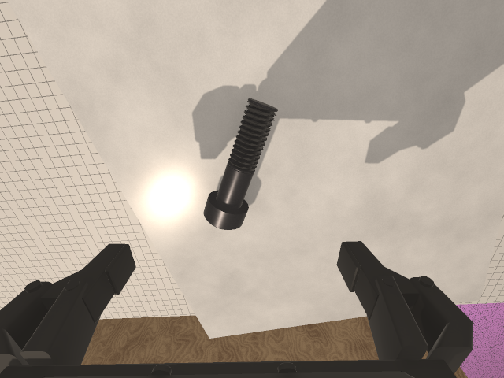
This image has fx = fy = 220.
- Which one is less far from the gripper tips: the bolt seen at x=240, y=168 or the spot at pixel x=27, y=247?
- the bolt seen at x=240, y=168
- i need the depth for the spot at pixel x=90, y=229
No need to be exact.
- approx. 194 mm
- Please report the left/right offset of the spot at pixel x=256, y=138 from the gripper. No need to be exact.
- 11 mm right
- From the fingertips, how far forward (along the gripper axis) is the spot at pixel x=256, y=138? No need to be exact.
- approx. 43 mm
- In the hand cam, gripper up or down to aim squarely at the spot at pixel x=256, y=138?
- up
- Looking at this frame, should the TCP go left to align with the spot at pixel x=90, y=229?
- yes
